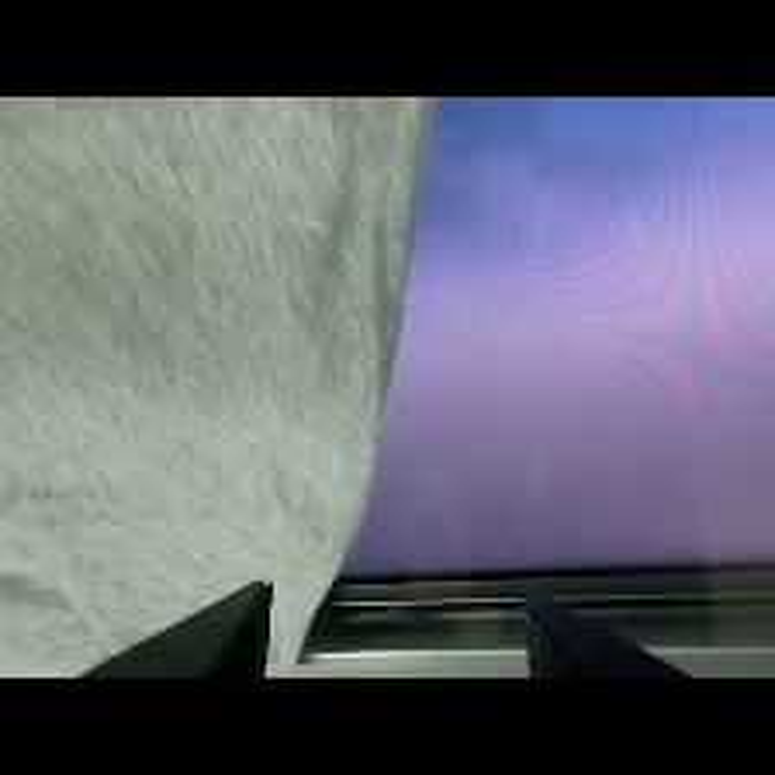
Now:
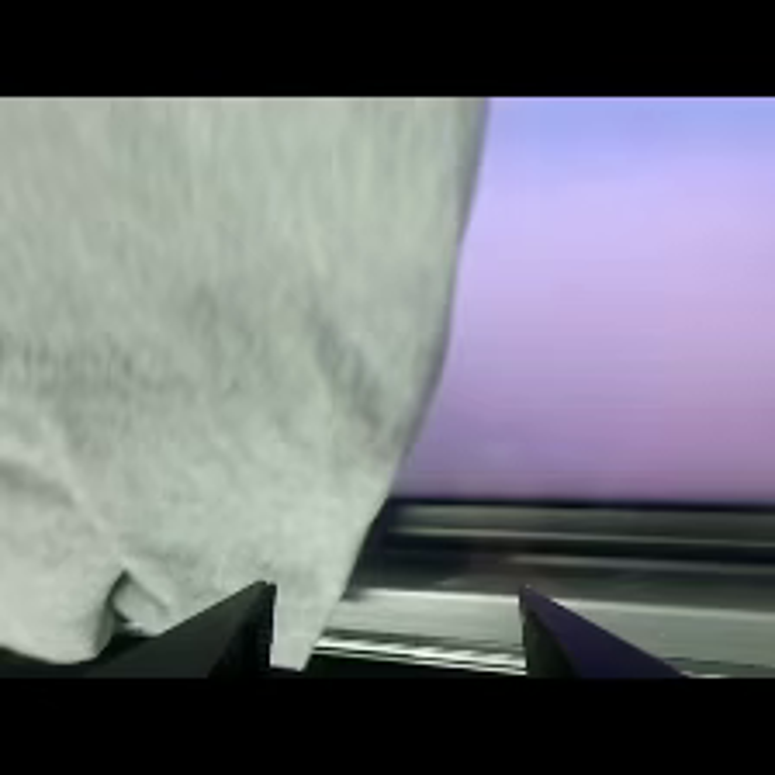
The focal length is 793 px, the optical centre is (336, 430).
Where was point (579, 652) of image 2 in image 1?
on the gripper
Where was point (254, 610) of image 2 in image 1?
on the gripper
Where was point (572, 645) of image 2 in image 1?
on the gripper
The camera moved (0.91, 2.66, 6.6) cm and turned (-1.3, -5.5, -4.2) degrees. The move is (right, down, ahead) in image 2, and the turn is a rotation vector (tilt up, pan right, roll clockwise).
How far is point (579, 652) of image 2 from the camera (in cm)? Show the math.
Match in image 1: it moves with the camera, so can't triangulate
Depth: about 12.5 cm
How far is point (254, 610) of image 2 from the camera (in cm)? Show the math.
Match in image 1: it moves with the camera, so can't triangulate
Depth: about 14.9 cm
